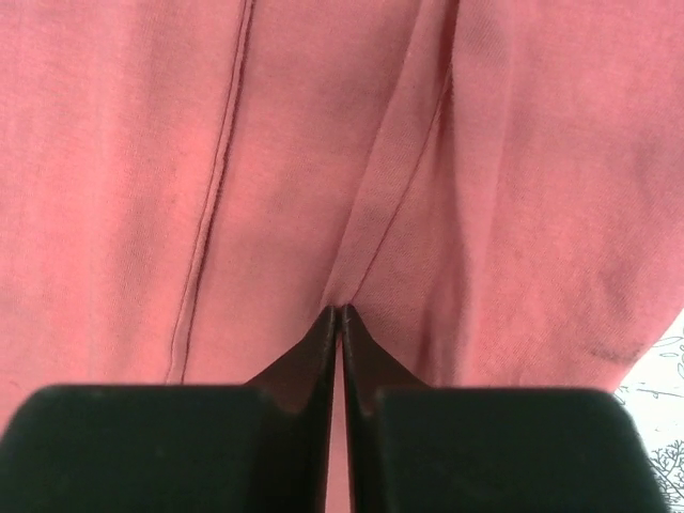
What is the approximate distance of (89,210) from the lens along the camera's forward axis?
0.16 meters

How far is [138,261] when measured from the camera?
0.17 metres

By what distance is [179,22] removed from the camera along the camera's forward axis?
0.434 feet

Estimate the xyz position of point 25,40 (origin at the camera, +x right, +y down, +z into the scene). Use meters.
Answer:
(-0.104, -0.073, 0.136)

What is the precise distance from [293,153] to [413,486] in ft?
0.41

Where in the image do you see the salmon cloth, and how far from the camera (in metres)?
(385,214), 0.147 metres

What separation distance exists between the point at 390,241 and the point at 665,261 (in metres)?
0.09

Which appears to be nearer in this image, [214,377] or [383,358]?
[383,358]

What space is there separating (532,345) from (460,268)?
40 mm

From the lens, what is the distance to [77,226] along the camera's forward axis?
16.6 centimetres

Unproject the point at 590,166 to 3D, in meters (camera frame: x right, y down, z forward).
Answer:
(0.082, -0.031, 0.137)

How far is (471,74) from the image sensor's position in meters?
0.13

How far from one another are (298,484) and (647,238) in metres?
0.14

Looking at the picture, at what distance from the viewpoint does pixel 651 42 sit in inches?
4.84

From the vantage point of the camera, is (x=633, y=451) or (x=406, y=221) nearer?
(x=633, y=451)

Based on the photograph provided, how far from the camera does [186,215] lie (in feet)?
0.51

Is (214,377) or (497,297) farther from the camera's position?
(214,377)

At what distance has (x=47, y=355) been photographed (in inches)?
7.52
